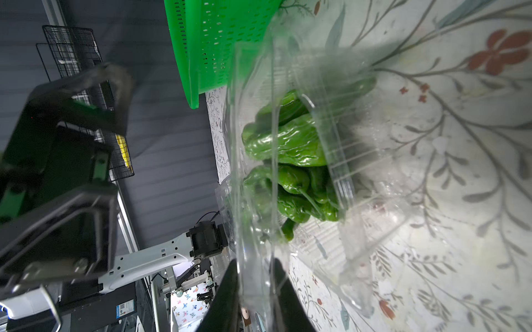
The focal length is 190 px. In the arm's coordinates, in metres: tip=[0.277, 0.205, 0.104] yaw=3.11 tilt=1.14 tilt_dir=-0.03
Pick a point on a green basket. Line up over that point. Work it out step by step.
Green basket: pixel (207, 26)
Going straight down, the gripper lands at: (386, 212)
Error right in the image ≈ -0.144 m
Error up in the image ≈ 0.115 m
Image right, in the arm's axes = (cos(yaw), sin(yaw)) = (cos(3.11), sin(3.11)) = (-1.000, 0.032)
Image up, in the arm's axes = (-sin(yaw), cos(yaw)) = (-0.032, -1.000)
Move = error right × image right + error up × image up = -0.144 × (-1.000, 0.032) + 0.115 × (-0.032, -1.000) = (0.140, -0.120) m
Target = tip + move = (0.277, 0.205) + (0.140, -0.120) = (0.417, 0.085) m
Length of the move = √(0.140² + (-0.120)²) = 0.184 m
Lined up before moving (within 0.02 m)? 0.184 ≥ 0.02, so no
